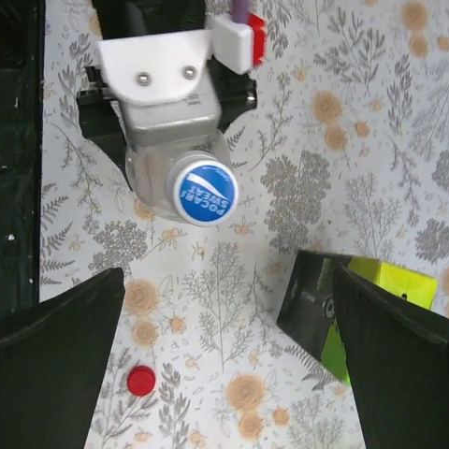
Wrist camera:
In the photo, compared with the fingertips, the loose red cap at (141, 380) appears lower.
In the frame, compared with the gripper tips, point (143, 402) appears lower.
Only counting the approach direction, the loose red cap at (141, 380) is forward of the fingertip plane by 5.2 centimeters.
